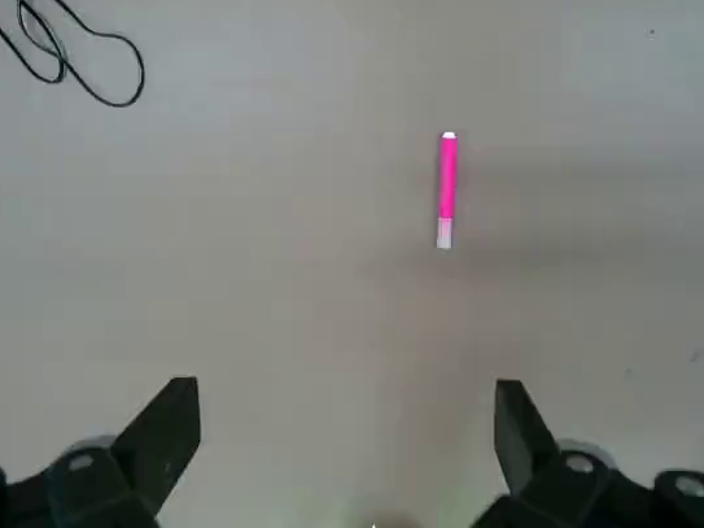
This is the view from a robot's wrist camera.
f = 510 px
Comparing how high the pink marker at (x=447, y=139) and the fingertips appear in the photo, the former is higher.
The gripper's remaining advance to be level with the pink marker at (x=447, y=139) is 42.0 centimeters.
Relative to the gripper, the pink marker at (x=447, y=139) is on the right.
